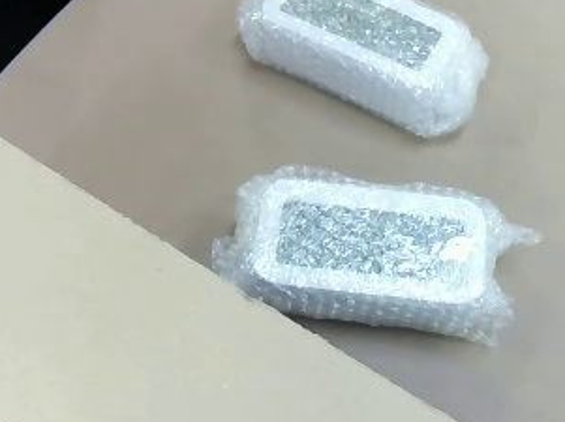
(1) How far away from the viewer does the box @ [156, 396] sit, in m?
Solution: 0.320 m
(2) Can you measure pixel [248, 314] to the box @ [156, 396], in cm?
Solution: 6.2 cm
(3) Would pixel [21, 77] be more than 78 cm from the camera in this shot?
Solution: no
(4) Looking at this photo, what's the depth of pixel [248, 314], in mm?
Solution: 341 mm
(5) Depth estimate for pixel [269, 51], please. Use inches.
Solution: 20.3 in
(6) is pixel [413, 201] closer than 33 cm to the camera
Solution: no
